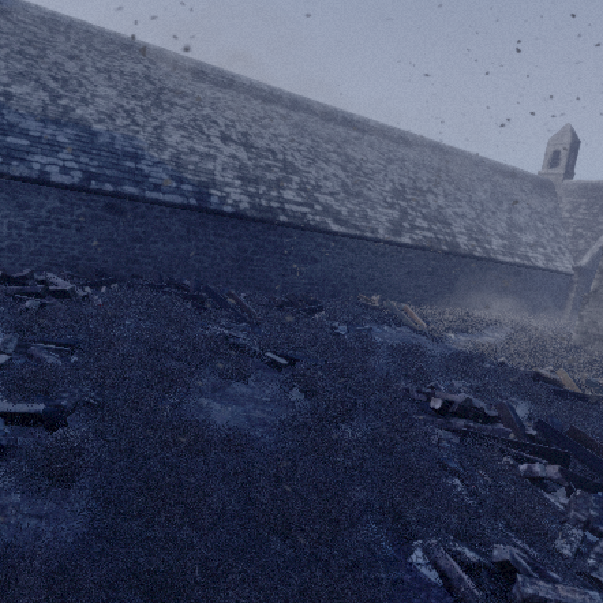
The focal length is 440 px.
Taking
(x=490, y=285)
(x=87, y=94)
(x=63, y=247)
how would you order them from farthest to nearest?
1. (x=490, y=285)
2. (x=87, y=94)
3. (x=63, y=247)

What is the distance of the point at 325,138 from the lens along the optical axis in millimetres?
19897

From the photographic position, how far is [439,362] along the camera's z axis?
34.3 ft

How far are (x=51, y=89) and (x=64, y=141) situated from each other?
2395 millimetres

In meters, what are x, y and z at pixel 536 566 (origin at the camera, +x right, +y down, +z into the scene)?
(2.21, 2.48, 4.57)

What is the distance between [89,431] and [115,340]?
108 inches

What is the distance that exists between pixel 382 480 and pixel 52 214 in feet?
35.2

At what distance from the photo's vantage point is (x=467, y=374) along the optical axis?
1008 cm

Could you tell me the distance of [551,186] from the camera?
3100 cm

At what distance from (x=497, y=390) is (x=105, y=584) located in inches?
318

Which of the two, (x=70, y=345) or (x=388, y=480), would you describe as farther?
(x=70, y=345)

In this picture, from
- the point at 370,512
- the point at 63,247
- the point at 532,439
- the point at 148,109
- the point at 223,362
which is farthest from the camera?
the point at 148,109

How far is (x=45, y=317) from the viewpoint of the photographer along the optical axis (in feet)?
25.3

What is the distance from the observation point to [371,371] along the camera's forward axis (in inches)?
349

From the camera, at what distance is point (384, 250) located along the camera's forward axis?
683 inches

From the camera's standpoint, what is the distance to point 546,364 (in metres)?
12.0

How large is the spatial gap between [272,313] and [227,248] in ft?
11.6

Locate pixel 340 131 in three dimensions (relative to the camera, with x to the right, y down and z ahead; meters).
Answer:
(1.91, -8.50, 21.08)

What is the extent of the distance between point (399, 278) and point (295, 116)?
8980mm

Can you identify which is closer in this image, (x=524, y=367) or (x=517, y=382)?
(x=517, y=382)

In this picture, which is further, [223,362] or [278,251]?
[278,251]

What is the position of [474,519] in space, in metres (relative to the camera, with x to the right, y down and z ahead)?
(1.80, 2.25, 4.98)

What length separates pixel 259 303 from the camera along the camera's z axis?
41.9ft
